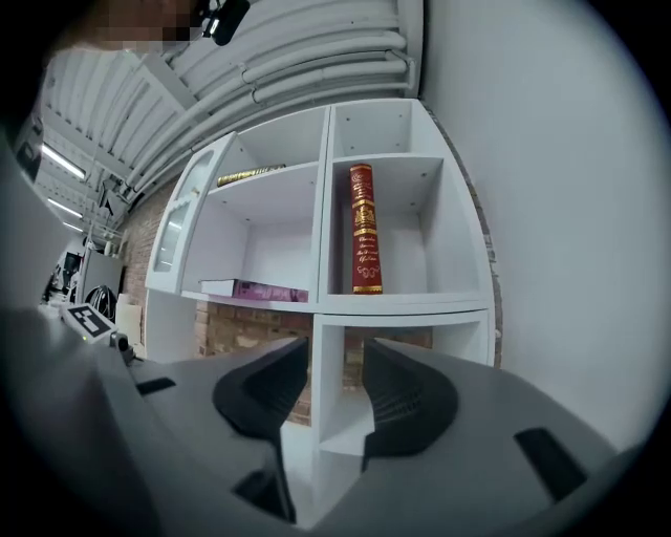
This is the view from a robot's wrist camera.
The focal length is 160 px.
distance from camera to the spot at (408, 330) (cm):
47
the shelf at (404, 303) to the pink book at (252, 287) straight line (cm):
25
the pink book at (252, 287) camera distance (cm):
25
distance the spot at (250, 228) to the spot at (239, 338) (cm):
47
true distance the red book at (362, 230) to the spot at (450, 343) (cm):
31
